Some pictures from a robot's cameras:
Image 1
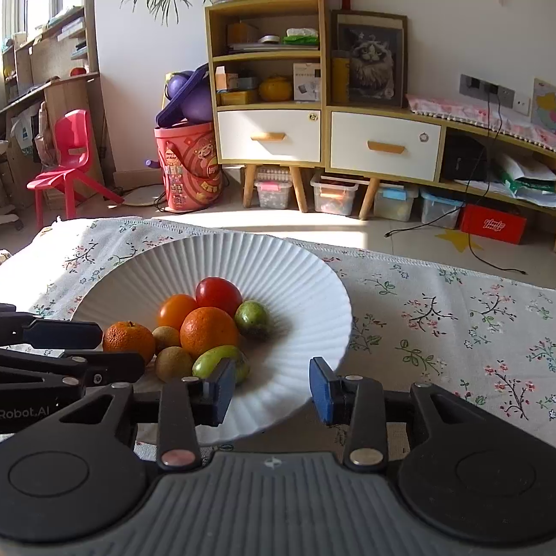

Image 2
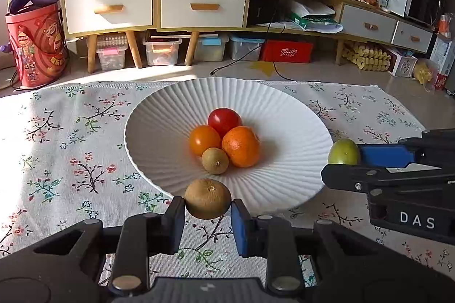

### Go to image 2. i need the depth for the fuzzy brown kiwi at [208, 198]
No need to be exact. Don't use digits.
Fifteen centimetres

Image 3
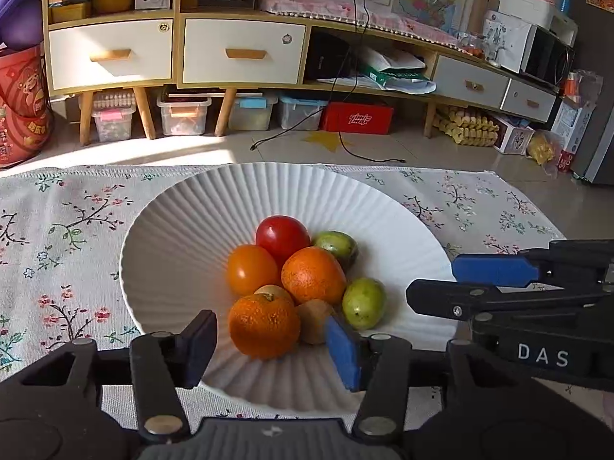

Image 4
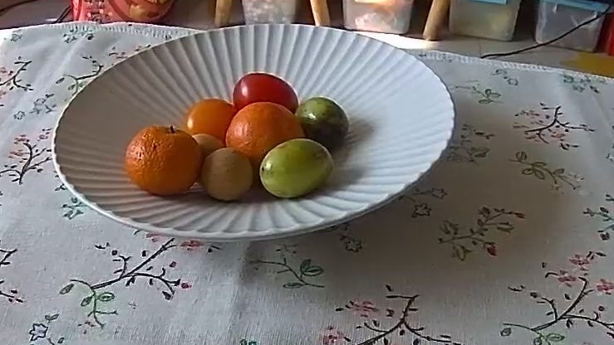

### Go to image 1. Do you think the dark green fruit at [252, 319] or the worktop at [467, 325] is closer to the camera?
The dark green fruit

